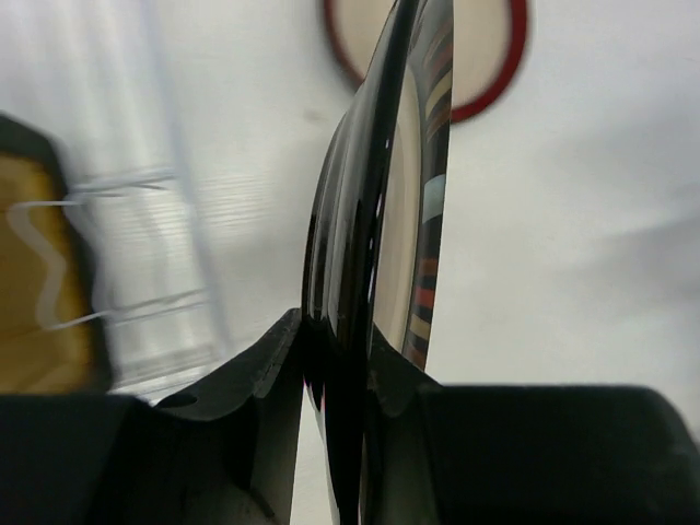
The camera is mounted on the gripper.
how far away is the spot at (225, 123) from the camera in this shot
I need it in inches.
Around 14.5 inches.
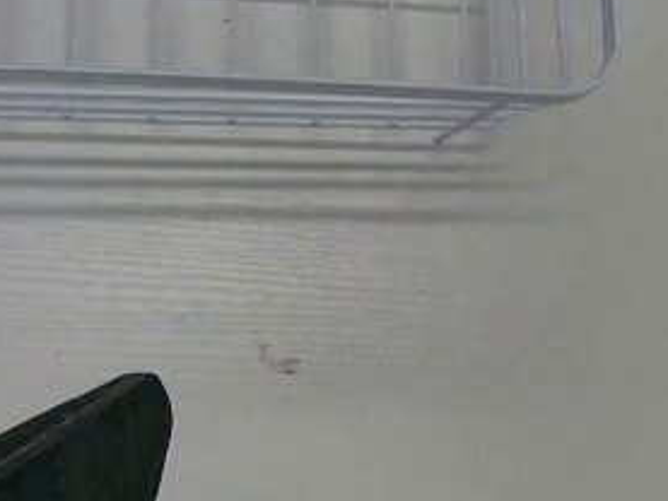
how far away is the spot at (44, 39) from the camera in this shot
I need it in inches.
Around 15.2 inches.
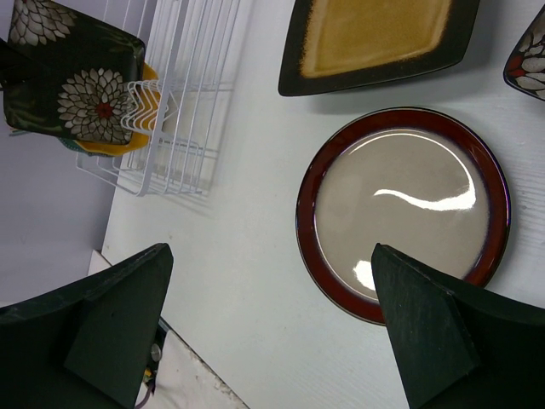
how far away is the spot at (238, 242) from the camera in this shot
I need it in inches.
Around 18.6 inches.
